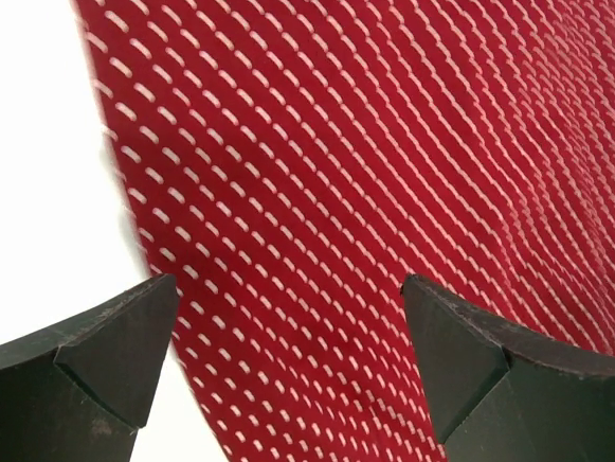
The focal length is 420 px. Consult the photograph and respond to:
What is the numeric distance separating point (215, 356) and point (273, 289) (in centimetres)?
4.7

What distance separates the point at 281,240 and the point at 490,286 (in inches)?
6.55

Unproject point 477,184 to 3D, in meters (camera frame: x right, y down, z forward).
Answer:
(0.115, -0.031, 0.281)

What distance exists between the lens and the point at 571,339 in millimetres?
347

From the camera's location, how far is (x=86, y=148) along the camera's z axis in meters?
0.189

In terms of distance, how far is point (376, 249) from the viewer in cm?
25.3

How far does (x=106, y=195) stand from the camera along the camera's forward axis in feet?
0.640

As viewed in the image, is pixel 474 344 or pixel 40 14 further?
pixel 40 14

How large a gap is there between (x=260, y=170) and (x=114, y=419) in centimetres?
14.2

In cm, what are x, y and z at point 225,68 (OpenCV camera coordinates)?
(-4.0, -8.0, 20.4)

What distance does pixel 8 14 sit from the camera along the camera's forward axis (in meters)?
0.171

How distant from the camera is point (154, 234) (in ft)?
0.657

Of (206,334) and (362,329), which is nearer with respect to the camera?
(206,334)

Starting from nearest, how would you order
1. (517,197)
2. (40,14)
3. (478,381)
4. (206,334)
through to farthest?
1. (478,381)
2. (40,14)
3. (206,334)
4. (517,197)

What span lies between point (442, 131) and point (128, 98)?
18.4 centimetres

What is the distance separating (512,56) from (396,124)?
0.105m

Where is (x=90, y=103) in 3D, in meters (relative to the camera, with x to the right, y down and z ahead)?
(-0.099, -0.058, 0.187)

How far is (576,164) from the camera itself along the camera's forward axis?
1.043 feet

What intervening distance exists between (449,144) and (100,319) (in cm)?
23.2

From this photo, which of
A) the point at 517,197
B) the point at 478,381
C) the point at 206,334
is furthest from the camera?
the point at 517,197

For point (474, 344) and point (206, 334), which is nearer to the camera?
point (474, 344)

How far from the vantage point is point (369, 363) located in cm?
26.2

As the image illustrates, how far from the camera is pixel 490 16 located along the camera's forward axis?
0.266 meters
